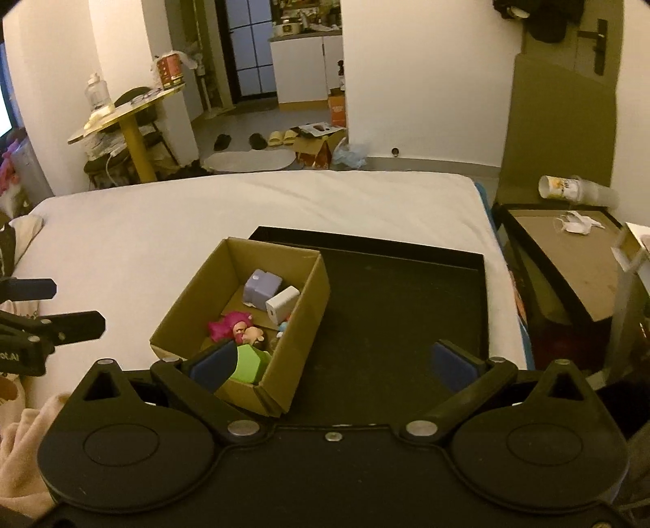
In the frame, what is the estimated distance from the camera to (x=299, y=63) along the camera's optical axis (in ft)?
7.459

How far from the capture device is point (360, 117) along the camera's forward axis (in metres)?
1.508

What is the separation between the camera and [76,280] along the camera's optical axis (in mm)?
539

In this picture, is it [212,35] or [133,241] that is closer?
[133,241]

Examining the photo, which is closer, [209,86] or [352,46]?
[352,46]

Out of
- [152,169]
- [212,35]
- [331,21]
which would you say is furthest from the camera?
[212,35]

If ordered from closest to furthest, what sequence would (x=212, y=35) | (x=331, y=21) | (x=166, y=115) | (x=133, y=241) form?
(x=133, y=241)
(x=166, y=115)
(x=331, y=21)
(x=212, y=35)

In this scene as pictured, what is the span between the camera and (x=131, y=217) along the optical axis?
2.301ft

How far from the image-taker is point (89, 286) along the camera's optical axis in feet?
1.713

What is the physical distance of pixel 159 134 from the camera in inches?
60.69

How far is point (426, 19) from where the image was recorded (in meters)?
1.041

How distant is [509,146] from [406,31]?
3.125 ft

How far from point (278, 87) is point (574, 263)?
2798 mm

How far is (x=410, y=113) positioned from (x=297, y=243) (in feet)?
4.155

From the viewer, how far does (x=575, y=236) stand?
550 mm

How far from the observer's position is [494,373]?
7.5 centimetres

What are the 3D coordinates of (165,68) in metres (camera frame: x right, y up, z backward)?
(-0.674, 0.799, -0.887)

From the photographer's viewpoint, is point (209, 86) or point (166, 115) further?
point (209, 86)

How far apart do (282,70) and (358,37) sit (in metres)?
1.465

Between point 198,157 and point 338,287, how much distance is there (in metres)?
2.042

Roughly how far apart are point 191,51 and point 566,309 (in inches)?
145.52

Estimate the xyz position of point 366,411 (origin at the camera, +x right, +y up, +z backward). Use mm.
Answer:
(40, -174, -337)

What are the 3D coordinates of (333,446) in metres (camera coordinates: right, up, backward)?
(0.000, -0.034, -0.051)
